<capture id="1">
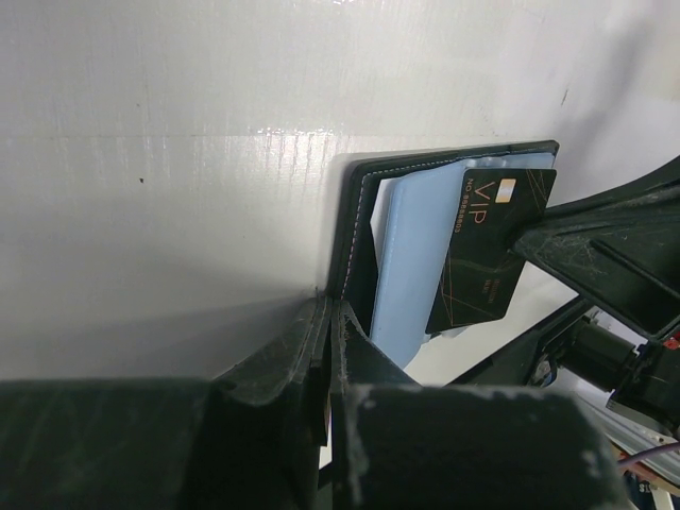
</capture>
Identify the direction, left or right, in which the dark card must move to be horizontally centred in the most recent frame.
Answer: left
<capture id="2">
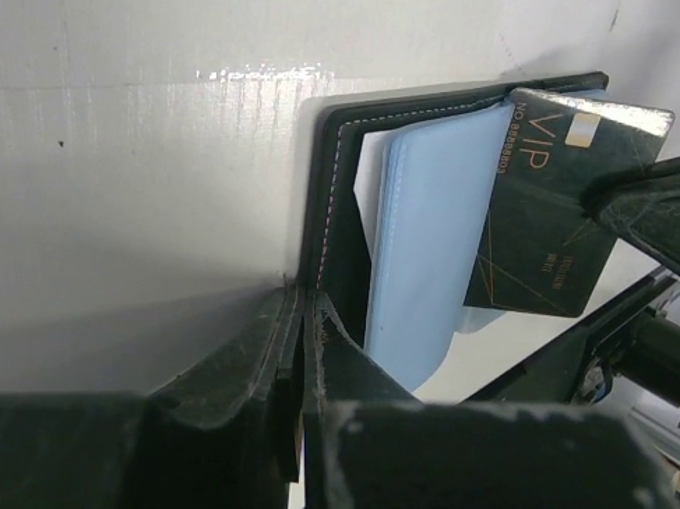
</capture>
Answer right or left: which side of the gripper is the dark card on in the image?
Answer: right
